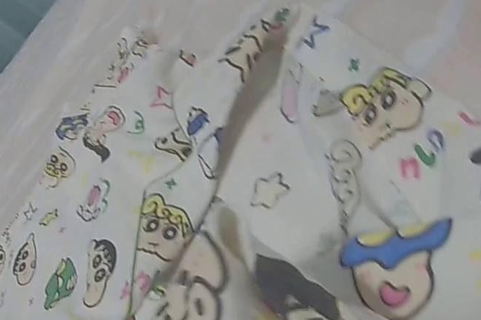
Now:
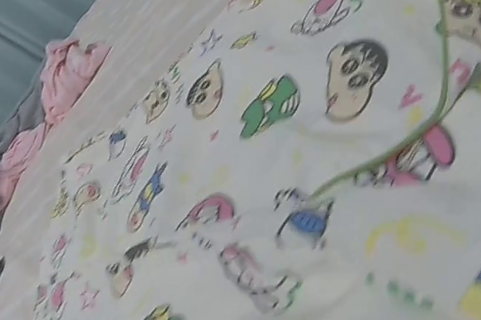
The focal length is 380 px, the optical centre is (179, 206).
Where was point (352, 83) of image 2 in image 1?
[96, 276]
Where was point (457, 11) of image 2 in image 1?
[149, 226]
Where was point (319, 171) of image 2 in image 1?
out of view
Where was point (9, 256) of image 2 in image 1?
out of view
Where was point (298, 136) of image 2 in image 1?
[70, 315]
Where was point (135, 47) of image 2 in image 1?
out of view
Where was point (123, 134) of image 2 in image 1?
out of view
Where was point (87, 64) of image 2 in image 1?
out of view
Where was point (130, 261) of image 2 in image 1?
out of view
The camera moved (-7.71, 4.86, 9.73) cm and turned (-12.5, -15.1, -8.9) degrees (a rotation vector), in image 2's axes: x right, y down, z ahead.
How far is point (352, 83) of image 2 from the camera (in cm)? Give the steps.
Match in image 1: (96, 276)
Lens distortion: too large to triangulate
Estimated depth: about 17.8 cm
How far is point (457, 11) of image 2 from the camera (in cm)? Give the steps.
Match in image 1: (149, 226)
Lens distortion: too large to triangulate
Estimated depth: about 13.4 cm
